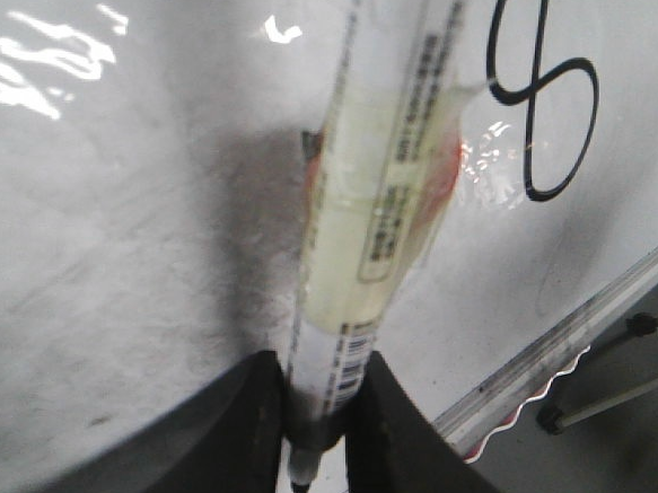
which of the spot at (184,433) and the spot at (386,438) does the camera see from farther away
Format: JSON
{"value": "spot at (184,433)"}
Out of the spot at (393,417) and the spot at (647,282), which one is the farther away? Format: JSON
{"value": "spot at (647,282)"}
Along the viewing direction, how far away is the spot at (59,86) in inches? Format: JSON
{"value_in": 3.1}
What's the camera depth reading for the spot at (73,297) in inches? Format: JSON
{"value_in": 3.5}
